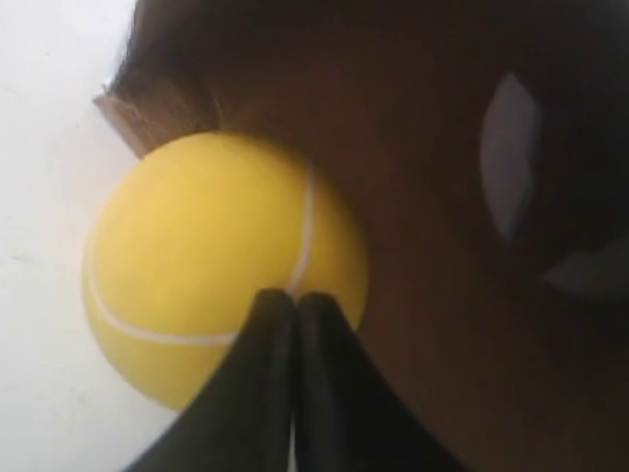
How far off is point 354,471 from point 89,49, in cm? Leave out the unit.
14.2

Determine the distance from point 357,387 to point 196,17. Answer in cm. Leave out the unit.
13.5

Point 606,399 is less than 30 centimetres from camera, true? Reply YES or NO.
YES.

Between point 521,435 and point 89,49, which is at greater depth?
point 521,435

